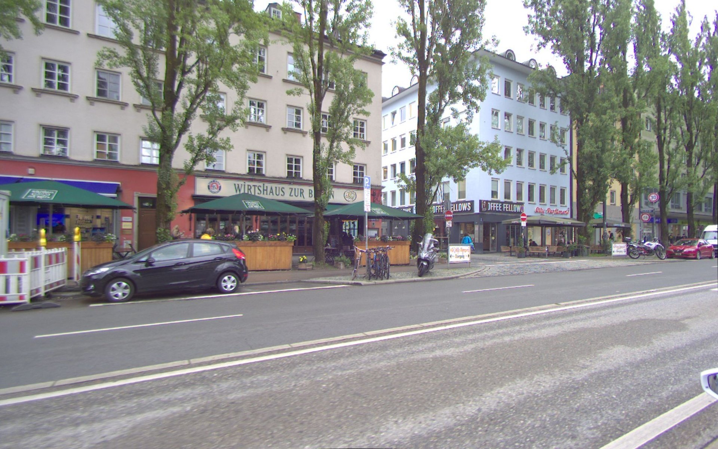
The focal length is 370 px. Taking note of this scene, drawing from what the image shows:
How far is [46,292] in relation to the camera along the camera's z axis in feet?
30.3

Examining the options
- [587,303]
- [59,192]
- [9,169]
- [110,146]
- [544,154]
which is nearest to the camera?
[587,303]

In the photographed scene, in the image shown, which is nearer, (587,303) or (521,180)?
(587,303)

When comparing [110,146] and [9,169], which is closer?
[9,169]

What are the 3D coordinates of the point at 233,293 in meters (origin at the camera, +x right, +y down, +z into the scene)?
(-3.41, 1.69, 9.82)

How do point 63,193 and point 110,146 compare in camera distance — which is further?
point 110,146

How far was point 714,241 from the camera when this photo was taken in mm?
28831

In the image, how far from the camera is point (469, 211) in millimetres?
31651

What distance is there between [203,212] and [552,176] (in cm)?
3240

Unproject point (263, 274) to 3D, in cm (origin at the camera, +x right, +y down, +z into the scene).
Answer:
(-399, 184, 1492)

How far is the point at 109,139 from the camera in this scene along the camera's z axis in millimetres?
18500

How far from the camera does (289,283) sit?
37.4 ft

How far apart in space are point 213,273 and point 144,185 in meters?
11.9

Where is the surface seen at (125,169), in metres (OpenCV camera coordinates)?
(-11.78, -2.74, 18.33)

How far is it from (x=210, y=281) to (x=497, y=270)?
11.2 meters

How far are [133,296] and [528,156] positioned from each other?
1480 inches

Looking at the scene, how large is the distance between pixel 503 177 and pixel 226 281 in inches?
1135

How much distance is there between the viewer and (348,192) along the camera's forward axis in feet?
81.7

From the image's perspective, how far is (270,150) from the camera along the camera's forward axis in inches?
870

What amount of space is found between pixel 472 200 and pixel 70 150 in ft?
89.1

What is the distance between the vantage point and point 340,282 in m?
11.7

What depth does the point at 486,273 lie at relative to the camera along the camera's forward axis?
580 inches

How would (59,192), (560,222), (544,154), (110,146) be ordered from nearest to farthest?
(59,192), (110,146), (560,222), (544,154)
